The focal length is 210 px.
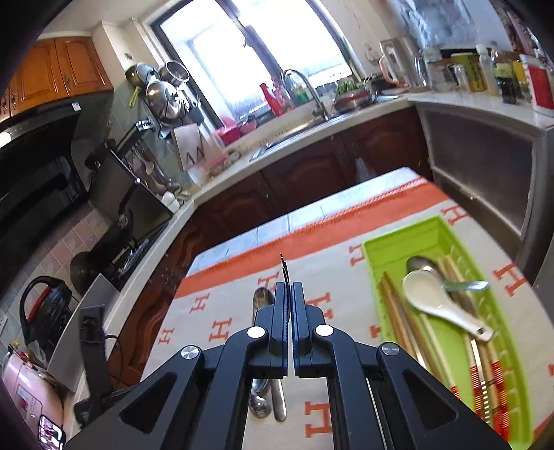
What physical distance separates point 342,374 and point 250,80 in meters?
1.61

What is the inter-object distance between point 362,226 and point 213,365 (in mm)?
334

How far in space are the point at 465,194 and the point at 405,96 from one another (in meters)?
0.50

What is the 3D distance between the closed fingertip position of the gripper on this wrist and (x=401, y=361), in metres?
0.08

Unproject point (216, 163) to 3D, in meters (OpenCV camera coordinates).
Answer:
(-0.400, -0.426, 1.125)

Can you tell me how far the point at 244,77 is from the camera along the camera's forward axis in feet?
3.78

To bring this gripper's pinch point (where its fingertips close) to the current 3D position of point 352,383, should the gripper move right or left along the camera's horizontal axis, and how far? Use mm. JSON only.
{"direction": "right", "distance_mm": 18}

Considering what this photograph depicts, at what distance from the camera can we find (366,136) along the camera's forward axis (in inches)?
29.15

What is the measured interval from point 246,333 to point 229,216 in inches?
35.67

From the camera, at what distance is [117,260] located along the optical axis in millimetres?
671

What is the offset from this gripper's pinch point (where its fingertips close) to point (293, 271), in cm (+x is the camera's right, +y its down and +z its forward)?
(1.0, 1.9, 22.0)

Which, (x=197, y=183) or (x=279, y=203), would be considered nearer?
(x=279, y=203)

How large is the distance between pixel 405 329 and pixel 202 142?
53.03 inches

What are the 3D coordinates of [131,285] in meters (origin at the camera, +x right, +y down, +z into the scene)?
(-0.427, 0.130, 0.458)

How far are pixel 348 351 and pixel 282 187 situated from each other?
2.747 feet

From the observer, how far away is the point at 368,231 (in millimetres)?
333

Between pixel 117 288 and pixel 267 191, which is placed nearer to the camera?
pixel 117 288

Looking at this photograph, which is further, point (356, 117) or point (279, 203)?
point (279, 203)

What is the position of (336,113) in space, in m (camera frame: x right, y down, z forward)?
(0.267, -0.665, 0.978)

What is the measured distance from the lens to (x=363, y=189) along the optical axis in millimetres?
454

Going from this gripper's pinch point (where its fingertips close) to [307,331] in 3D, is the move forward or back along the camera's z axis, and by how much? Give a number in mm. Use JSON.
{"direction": "back", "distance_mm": 51}

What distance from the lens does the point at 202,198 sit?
0.89 meters

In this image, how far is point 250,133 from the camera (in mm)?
1250

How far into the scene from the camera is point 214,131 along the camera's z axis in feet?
4.12

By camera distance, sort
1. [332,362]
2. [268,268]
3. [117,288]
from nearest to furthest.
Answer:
[332,362], [268,268], [117,288]

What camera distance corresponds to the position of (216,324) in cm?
33.2

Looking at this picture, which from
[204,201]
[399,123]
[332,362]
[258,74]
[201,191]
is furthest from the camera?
[258,74]
